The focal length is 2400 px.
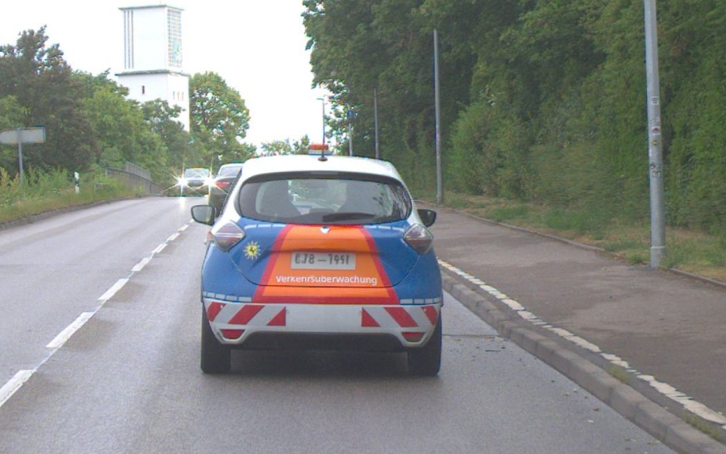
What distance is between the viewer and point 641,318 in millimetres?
21776

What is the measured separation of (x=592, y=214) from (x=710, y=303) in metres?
21.6

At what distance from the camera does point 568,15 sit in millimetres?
48662

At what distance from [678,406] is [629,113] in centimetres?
2969

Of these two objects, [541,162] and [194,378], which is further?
[541,162]

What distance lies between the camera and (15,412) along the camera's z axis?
47.4 feet

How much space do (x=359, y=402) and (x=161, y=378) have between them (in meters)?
1.66

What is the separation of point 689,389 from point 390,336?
207cm

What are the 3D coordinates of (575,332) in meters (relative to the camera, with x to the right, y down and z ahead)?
(1.79, 0.88, 20.22)

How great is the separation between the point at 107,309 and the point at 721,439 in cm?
1207

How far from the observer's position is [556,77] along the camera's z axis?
60.4 meters

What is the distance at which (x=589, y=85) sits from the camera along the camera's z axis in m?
53.6

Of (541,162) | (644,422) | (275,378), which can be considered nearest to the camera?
(644,422)

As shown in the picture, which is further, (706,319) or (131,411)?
(706,319)

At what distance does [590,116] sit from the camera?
51.3m

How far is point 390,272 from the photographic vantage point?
15921 mm

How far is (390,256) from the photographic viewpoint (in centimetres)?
1590

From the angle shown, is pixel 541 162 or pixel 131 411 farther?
pixel 541 162

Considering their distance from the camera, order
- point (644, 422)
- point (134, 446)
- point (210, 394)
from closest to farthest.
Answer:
point (134, 446) → point (644, 422) → point (210, 394)

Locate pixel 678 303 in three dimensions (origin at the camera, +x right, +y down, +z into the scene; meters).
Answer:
(3.00, 0.73, 22.98)

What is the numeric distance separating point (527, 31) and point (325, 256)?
40.4 metres

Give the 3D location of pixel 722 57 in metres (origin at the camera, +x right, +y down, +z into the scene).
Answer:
(5.53, -2.58, 36.95)

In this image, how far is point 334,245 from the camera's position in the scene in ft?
52.3
